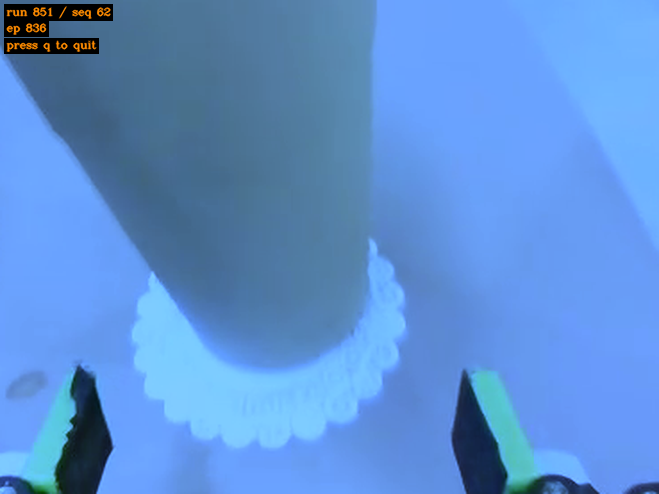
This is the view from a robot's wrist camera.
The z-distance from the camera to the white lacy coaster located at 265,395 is 20.7 cm.
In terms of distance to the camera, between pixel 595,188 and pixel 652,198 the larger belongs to pixel 652,198.
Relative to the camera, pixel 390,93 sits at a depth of 28.7 cm.
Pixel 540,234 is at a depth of 23.3 cm.
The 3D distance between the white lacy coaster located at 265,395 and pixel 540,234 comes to 11.5 cm.
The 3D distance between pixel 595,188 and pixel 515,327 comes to 7.3 cm.
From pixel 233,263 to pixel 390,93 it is 16.4 cm.
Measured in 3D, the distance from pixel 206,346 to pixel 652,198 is 130.9 cm.
